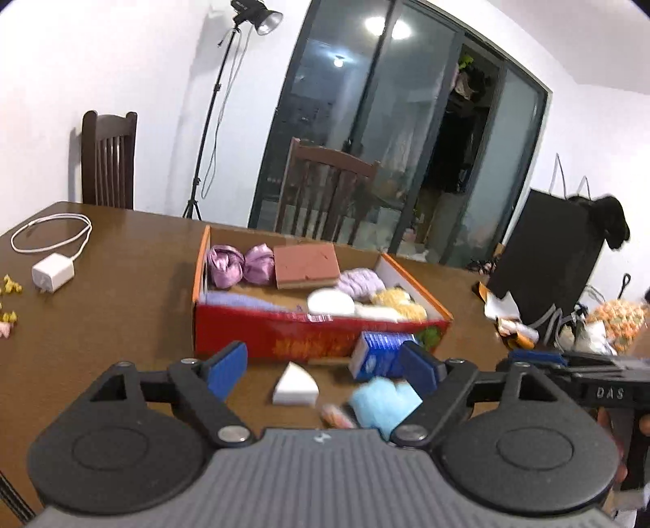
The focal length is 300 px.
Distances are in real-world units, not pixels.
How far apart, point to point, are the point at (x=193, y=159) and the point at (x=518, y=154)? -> That's roughly 2.76m.
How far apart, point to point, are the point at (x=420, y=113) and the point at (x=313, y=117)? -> That's roughly 0.84m.
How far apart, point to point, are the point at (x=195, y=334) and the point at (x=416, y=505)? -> That's roughly 0.29m.
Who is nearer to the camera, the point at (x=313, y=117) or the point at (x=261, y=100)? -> The point at (x=261, y=100) is nearer.
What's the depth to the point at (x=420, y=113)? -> I'd estimate 2.02m.
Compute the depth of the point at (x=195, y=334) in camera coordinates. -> Somewhere near 0.29m.
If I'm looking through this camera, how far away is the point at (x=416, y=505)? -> Looks like 0.04m.
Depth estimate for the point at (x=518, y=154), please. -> Maybe 2.29m.
